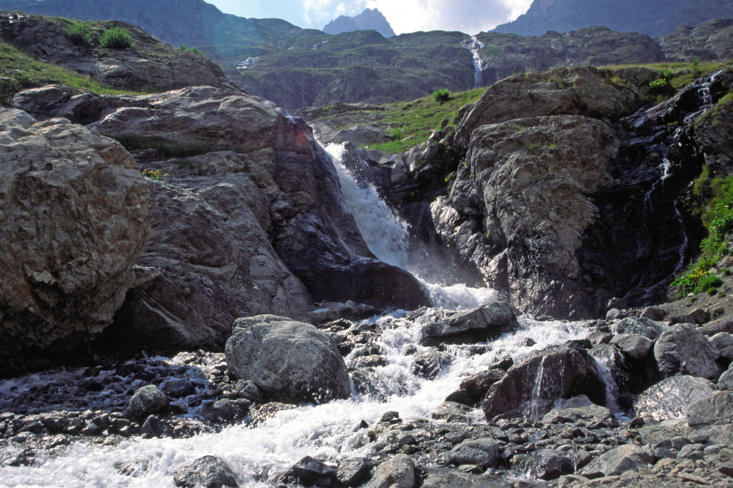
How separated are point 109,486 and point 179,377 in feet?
12.2

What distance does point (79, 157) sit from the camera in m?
9.02

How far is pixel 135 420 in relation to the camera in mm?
6559

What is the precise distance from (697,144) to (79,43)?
35.6m

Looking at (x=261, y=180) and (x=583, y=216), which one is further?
(x=261, y=180)

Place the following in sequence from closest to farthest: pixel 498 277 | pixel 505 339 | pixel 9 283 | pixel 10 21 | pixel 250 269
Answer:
pixel 9 283 < pixel 505 339 < pixel 250 269 < pixel 498 277 < pixel 10 21

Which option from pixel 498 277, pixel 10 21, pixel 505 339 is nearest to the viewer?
pixel 505 339

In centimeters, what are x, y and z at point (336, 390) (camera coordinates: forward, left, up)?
(804, 55, -275)

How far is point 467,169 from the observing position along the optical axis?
21.6 meters

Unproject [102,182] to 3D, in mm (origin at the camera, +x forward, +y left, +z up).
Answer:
(9195, 5641, 1314)

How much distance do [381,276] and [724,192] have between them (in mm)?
11312

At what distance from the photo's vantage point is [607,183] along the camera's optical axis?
16703 millimetres

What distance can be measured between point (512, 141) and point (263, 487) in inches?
672

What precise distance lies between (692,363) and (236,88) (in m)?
31.3

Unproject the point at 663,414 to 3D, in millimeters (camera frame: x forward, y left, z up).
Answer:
(6281, -4345, -2496)

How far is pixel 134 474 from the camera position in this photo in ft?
17.1

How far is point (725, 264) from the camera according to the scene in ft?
37.9

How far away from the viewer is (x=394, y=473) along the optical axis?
4727mm

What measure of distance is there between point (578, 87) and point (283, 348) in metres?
18.9

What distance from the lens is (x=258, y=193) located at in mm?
18266

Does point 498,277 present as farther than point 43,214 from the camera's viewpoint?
Yes

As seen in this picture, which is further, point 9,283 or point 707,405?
point 9,283

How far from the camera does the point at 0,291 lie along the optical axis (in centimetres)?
736
